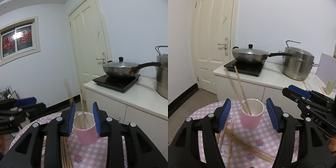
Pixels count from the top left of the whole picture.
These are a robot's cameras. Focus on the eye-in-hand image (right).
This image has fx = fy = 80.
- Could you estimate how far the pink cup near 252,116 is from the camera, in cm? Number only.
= 24
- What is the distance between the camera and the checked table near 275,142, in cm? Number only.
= 24
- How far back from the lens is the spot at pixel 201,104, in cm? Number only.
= 116
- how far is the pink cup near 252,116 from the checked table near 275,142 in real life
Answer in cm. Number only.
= 16
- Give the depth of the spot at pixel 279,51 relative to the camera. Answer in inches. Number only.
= 26
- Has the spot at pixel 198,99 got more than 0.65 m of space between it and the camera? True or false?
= true
